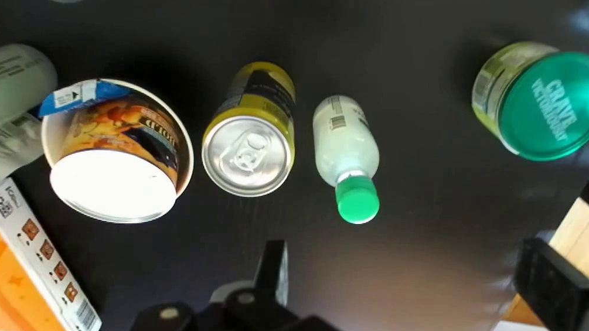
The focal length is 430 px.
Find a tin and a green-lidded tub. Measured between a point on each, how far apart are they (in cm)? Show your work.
Tin: pixel (122, 147), depth ~ 30.4 cm
Green-lidded tub: pixel (537, 101), depth ~ 33.2 cm
Difference across the image ~ 31.0 cm
Depth difference = 33.2 - 30.4 = 2.8 cm
Distance = sqrt(difference across the image**2 + depth difference**2) = sqrt(31.0**2 + 2.8**2) = 31.1 cm
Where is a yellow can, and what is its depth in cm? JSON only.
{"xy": [248, 145], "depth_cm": 26.5}
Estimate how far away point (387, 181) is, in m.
0.443
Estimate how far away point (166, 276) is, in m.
0.495
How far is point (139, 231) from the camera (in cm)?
46.1
